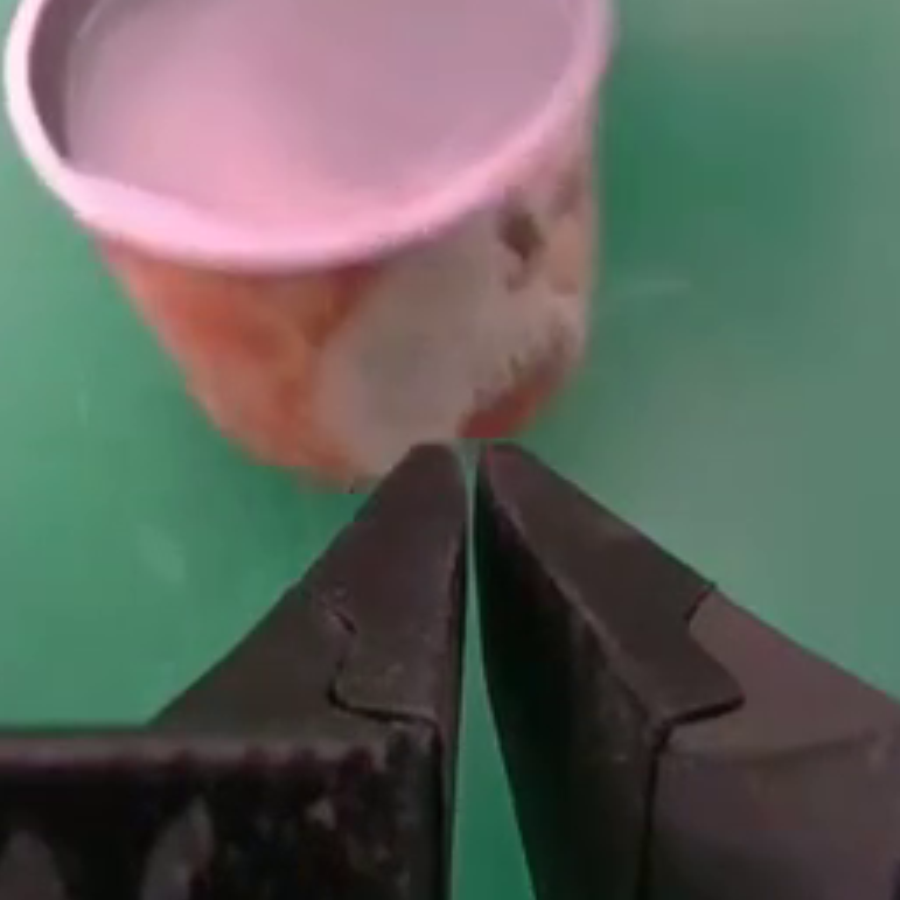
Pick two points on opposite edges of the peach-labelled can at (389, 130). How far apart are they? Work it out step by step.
True span ≈ 5.4 cm
Edge pixels: (85, 226), (603, 64)
Span in the image = √((603 - 85)² + (226 - 64)²) = 543 px
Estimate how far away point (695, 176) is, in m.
0.174
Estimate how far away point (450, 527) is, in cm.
8.5
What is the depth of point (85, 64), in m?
0.129
